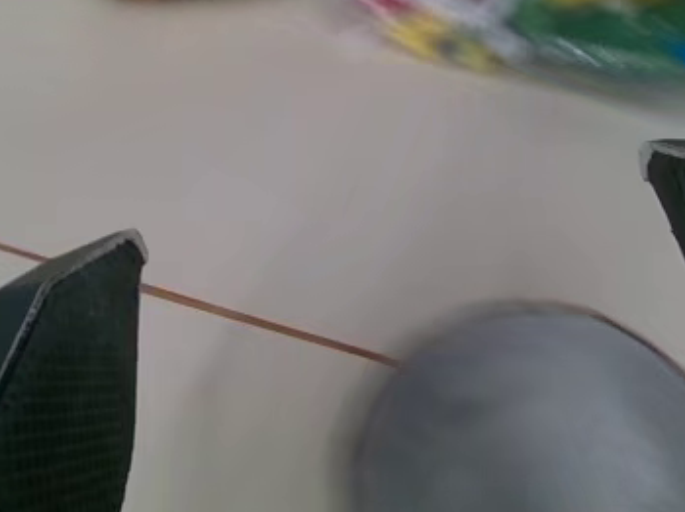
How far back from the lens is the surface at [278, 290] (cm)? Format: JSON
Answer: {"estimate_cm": 21.0}
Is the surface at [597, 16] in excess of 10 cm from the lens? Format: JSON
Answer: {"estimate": true}
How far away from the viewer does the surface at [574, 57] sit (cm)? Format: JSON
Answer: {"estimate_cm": 24.2}
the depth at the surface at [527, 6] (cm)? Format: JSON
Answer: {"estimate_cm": 24.3}
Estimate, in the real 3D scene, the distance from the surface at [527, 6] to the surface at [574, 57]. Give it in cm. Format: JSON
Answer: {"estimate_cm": 2.2}
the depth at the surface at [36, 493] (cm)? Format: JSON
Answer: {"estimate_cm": 6.7}
